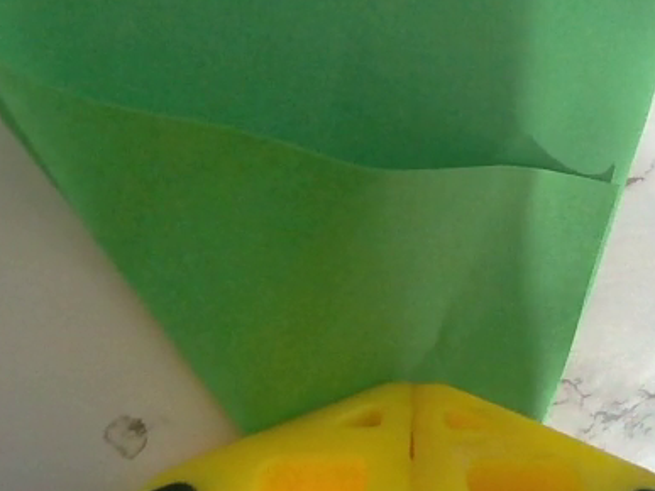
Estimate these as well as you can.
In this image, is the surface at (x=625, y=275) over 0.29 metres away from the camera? no
